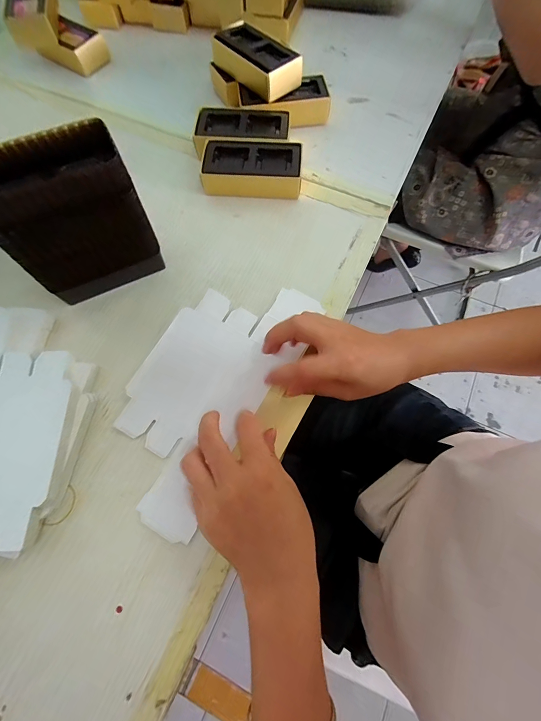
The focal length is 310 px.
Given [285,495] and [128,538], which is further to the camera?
[128,538]

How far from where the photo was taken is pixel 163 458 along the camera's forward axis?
0.912 feet

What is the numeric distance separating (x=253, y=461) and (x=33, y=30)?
25.45 inches

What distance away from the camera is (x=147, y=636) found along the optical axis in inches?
9.25

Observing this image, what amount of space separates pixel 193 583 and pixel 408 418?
1.060 ft

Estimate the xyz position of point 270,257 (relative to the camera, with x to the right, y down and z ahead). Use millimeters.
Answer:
(0, -116, 355)

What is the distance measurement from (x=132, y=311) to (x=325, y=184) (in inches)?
10.88

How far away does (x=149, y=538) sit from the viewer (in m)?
0.256

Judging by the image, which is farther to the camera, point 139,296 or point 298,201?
point 298,201

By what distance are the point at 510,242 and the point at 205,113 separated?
67.1 cm

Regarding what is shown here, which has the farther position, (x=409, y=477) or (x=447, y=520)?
(x=409, y=477)

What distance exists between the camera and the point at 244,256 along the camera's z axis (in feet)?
1.169

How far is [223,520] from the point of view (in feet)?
0.671

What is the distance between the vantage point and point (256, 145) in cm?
36.7

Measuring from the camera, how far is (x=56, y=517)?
0.858ft

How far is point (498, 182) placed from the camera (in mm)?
628

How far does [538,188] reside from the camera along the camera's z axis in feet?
1.986

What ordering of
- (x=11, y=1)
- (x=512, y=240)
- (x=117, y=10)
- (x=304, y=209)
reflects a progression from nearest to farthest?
1. (x=304, y=209)
2. (x=11, y=1)
3. (x=117, y=10)
4. (x=512, y=240)

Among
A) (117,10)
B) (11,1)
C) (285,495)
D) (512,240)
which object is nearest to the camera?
(285,495)

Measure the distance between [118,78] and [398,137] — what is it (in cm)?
41.7

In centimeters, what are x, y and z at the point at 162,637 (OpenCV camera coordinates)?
(-8.1, 20.6, 23.4)

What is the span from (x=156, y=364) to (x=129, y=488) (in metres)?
0.110

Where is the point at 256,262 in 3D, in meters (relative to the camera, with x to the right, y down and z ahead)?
(-0.015, -0.109, 0.352)
